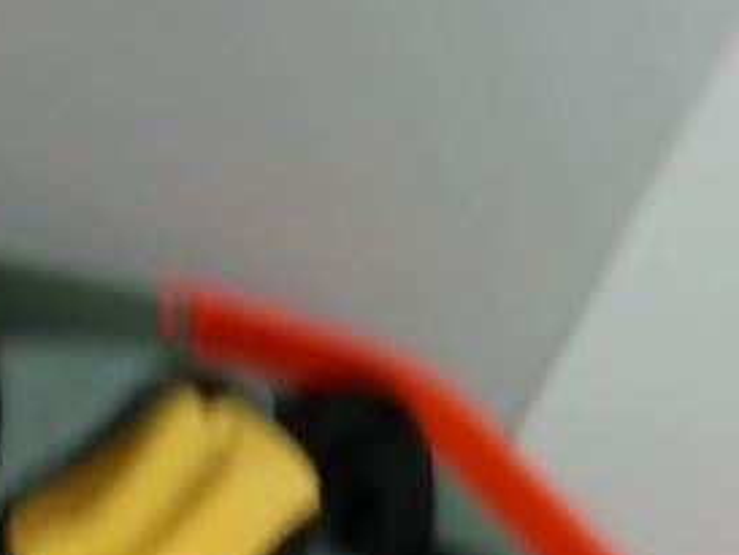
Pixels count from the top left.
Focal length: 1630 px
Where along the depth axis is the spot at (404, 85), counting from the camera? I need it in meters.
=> about 0.701 m
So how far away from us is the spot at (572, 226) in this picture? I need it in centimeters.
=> about 75.4 cm
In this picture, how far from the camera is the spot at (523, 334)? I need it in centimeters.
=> about 77.3 cm
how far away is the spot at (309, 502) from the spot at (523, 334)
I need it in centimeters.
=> about 24.5 cm
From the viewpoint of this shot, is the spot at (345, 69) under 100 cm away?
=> yes
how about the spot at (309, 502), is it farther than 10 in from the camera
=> yes
